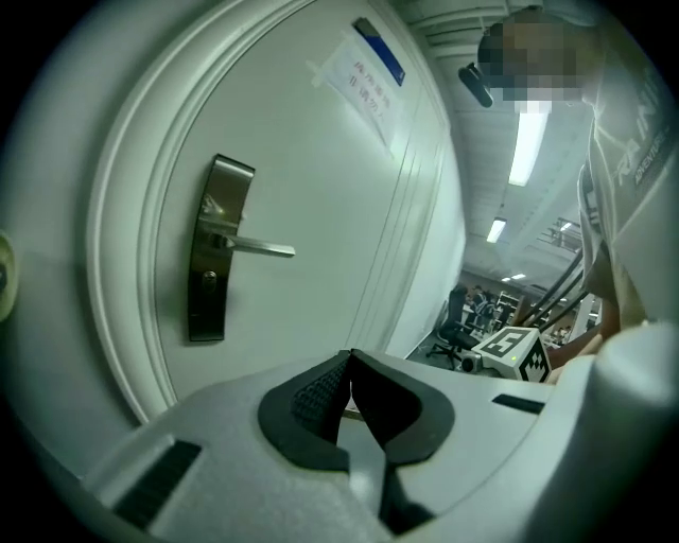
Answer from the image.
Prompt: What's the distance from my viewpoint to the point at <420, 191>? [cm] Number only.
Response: 67.9

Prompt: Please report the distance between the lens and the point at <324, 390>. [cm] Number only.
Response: 7.2

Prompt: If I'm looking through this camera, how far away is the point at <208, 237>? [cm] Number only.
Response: 20.9

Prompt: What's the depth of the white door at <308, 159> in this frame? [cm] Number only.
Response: 29.2

